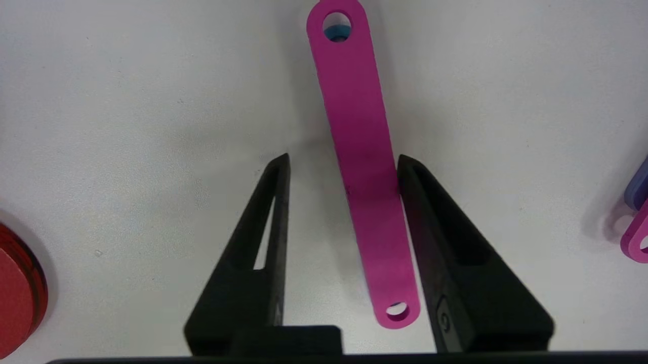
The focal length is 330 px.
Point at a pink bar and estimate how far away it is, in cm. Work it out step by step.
Location: (345, 59)
Opposite edges: (340, 168), (393, 156)
Size in the image = sqrt((393 - 340)**2 + (168 - 156)**2) = 54 px
Real size ~ 1.9 cm
Depth = focal length * real size / size in the image = 330 * 1.9 / 54 = 11.6 cm
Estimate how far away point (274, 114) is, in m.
0.122
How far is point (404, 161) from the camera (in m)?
0.114
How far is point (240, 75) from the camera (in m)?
0.118
